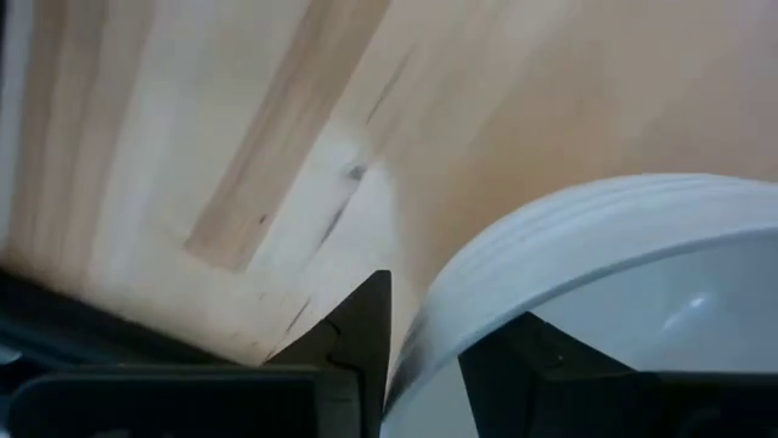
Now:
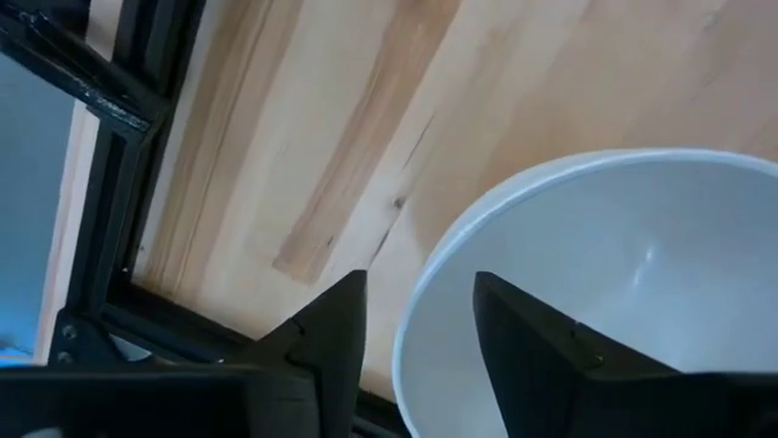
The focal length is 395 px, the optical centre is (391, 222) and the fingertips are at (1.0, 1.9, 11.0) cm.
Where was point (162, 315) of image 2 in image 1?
[33, 307]
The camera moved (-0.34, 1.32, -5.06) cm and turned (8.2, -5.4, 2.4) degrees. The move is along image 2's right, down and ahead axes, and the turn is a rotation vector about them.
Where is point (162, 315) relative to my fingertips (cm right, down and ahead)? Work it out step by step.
Match in image 1: (33, 307)
Lens distortion: small
Corrected for the turn = (33, 307) rotated by (-8.2, 5.4, -2.4) degrees = (87, 373)
Shift in x = 87 - 162 = -75 px
Pixels from centre = 87 - 391 = -304 px
Depth = (focal length × move right - pixels from centre × move ahead) / shift = (395 × (-0.34) - (-304) × (-5.06)) / (-75) = (-134.3 - 1538.24) / (-75) = -1672.54 / (-75) = 22.3 cm
Right of the camera ≈ -13.1 cm
Down from the camera ≈ 5.3 cm
From the fingertips = (right, down, depth) - fingertips = (-13.1, 5.3, 22.3) - (1.0, 1.9, 11.0) = (-14.1, 3.4, 11.3) cm
Between the fingers? no
